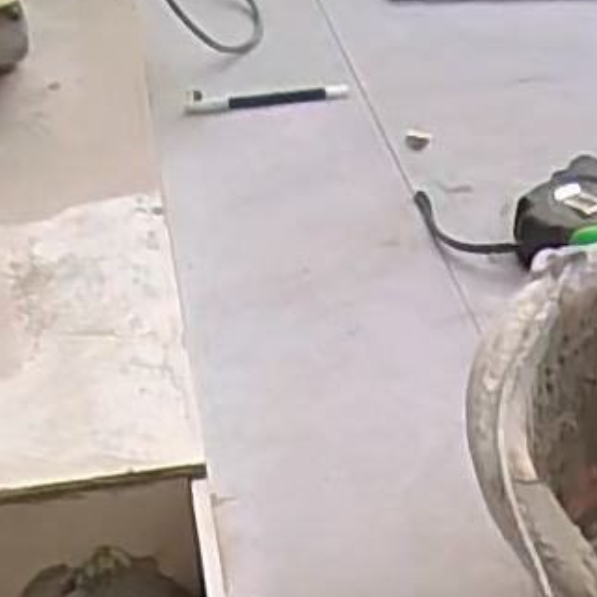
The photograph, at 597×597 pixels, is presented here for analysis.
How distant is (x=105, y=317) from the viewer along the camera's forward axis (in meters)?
0.570

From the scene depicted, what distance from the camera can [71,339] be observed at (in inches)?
22.04

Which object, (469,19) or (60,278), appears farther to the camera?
(469,19)

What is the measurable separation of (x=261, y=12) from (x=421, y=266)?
0.397m

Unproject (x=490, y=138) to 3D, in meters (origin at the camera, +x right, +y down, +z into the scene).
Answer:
(0.155, -0.130, 0.908)

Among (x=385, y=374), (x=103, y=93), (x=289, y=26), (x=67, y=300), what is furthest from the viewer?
(x=289, y=26)

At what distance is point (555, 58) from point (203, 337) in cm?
48.8

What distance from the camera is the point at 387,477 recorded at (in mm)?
617

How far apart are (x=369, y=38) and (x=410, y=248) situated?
0.323 m

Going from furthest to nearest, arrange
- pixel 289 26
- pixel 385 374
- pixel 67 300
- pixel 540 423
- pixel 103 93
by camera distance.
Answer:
1. pixel 289 26
2. pixel 103 93
3. pixel 385 374
4. pixel 67 300
5. pixel 540 423

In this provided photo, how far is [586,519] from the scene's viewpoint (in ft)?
1.856

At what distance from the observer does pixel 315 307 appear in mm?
741

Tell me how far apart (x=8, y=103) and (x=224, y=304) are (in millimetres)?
199

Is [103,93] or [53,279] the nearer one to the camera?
[53,279]

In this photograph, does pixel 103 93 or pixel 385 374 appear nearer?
pixel 385 374

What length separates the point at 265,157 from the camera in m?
0.867

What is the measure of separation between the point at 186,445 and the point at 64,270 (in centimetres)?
15.3

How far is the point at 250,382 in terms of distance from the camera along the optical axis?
2.242 feet

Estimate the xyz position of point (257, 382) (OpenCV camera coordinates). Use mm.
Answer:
(-26, 52, 686)

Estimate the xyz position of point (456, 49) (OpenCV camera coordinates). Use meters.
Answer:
(0.143, -0.226, 1.018)

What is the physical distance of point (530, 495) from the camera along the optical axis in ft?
1.285

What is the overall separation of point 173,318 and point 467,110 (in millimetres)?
456

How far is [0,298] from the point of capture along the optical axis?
586 millimetres
